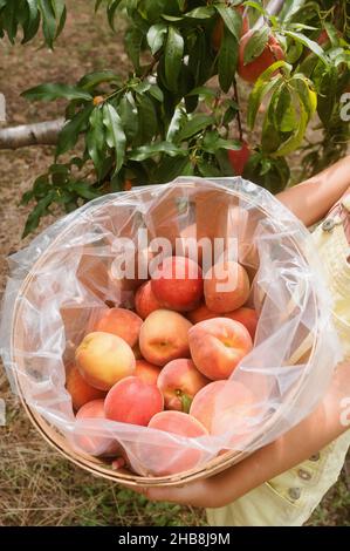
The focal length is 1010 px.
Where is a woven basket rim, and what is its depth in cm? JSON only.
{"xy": [97, 462], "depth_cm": 114.2}
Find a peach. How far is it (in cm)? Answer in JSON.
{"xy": [166, 446], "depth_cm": 111.5}
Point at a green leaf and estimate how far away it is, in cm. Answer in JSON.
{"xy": [55, 93], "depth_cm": 132.9}
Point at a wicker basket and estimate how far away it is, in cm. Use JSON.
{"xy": [205, 225], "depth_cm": 130.8}
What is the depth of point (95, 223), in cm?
126.6
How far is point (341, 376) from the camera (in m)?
1.208
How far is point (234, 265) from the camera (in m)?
1.250
